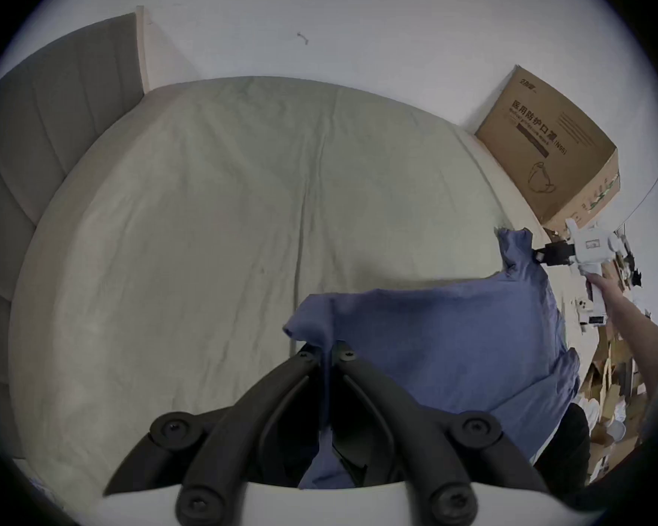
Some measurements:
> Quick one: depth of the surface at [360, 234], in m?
0.252 m
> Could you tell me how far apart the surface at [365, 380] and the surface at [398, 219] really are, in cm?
22.1 cm
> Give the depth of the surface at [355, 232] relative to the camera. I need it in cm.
25.5 cm
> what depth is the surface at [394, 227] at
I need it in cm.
25.1 cm
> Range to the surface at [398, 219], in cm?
25.4 cm
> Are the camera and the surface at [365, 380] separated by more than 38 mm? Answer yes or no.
yes
